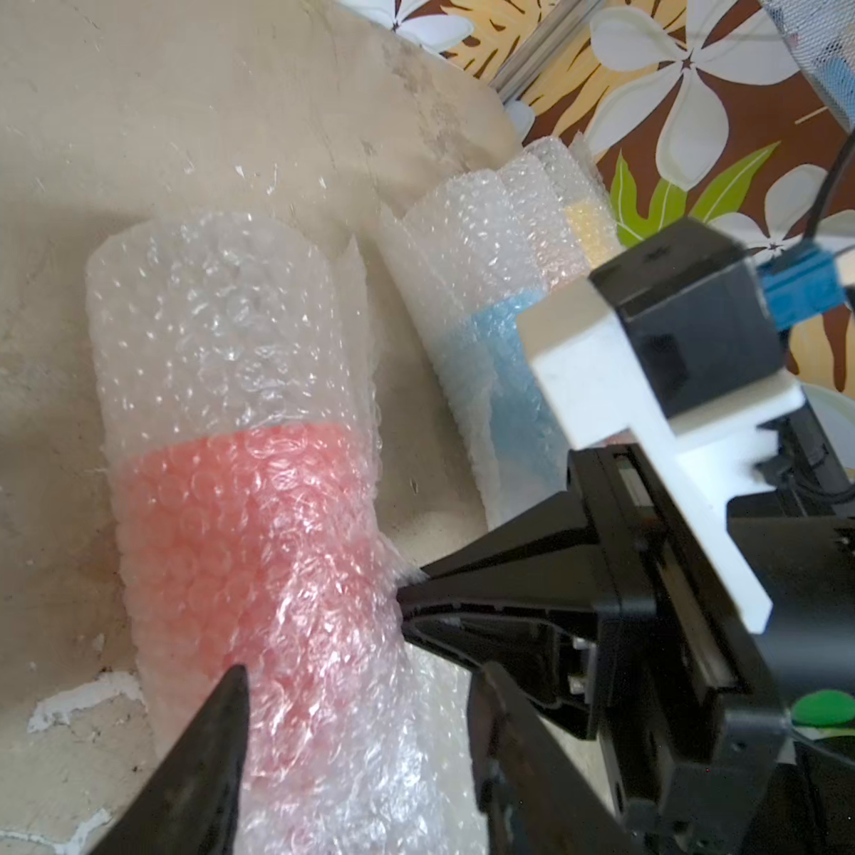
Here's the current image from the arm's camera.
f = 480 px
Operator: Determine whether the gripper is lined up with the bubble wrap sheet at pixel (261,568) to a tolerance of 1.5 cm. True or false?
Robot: False.
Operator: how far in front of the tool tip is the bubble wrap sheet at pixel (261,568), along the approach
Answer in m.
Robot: 0.048 m forward.
